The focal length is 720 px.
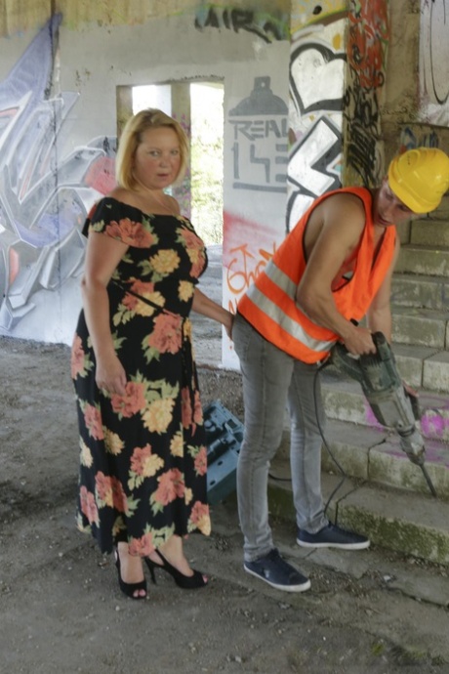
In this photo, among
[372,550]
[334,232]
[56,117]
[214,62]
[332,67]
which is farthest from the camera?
[56,117]

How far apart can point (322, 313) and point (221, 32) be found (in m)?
4.55

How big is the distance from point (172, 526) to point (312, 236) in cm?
140

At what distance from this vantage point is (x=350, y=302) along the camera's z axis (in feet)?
9.86

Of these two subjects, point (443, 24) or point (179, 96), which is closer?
point (443, 24)

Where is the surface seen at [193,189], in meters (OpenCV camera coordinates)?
(-0.76, -3.62, 17.62)

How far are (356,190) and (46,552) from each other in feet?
7.65

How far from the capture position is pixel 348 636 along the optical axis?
288cm

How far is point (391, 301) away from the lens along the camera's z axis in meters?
5.42

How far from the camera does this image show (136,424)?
9.70 feet

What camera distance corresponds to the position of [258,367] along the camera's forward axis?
3086 mm

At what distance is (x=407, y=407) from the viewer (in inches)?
117

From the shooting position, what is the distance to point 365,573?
132 inches

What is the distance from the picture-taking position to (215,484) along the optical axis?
12.7 ft

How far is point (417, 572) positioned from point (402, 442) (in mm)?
718

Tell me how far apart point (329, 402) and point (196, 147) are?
14.1 m

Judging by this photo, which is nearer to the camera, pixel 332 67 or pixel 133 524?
pixel 133 524

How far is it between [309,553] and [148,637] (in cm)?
100

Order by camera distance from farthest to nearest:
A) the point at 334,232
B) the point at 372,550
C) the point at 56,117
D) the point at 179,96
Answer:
1. the point at 179,96
2. the point at 56,117
3. the point at 372,550
4. the point at 334,232

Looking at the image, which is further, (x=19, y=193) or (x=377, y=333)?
(x=19, y=193)

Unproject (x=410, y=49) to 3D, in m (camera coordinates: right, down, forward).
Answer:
(1.58, -2.45, 6.09)

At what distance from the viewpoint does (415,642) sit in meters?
2.85

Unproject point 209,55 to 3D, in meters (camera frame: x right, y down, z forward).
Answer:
(-0.14, -2.60, 6.59)
